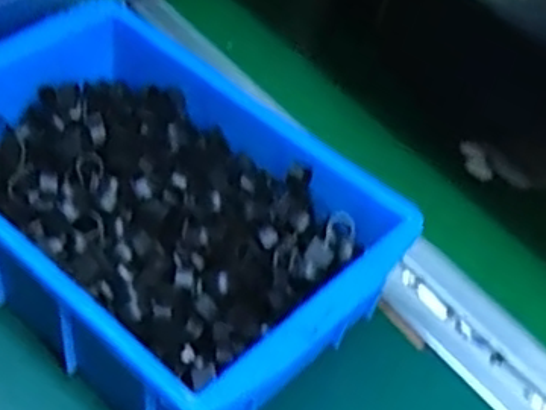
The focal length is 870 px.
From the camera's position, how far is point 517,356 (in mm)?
407

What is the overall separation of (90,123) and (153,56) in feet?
0.159

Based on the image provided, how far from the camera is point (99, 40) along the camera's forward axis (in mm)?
449

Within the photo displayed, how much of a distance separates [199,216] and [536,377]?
17.4 cm

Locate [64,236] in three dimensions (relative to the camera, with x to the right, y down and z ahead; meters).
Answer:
(-0.083, 0.012, 0.345)

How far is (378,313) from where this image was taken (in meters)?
0.403

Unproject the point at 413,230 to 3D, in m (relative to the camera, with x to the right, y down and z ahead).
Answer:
(0.057, 0.010, 0.356)

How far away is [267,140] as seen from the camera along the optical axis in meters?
0.402

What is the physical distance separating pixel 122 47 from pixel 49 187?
0.407 feet

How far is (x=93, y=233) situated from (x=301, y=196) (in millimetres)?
92

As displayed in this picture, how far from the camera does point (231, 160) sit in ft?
1.306

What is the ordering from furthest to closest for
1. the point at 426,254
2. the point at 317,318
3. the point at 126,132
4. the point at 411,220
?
the point at 426,254 → the point at 126,132 → the point at 411,220 → the point at 317,318

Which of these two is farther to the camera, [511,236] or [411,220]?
[511,236]

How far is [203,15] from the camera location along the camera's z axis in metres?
0.535

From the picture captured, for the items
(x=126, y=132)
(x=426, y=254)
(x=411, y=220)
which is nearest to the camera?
(x=411, y=220)

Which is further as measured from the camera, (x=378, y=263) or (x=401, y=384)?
(x=401, y=384)

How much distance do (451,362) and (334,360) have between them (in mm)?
57

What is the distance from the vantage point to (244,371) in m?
0.296

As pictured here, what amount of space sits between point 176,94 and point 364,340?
149 millimetres

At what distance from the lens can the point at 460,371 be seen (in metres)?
0.394

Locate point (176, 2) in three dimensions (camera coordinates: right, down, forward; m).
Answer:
(-0.062, -0.129, 0.558)

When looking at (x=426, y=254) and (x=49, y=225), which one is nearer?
(x=49, y=225)

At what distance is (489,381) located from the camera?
393mm
